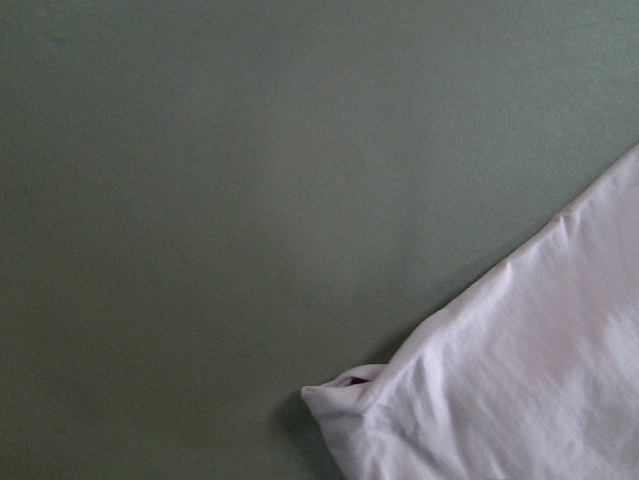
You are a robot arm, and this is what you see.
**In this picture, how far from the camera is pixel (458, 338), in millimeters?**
181 mm

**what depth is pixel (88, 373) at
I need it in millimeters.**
178 mm

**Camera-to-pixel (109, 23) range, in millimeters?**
198 mm

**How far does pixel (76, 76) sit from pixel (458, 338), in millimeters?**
189 mm

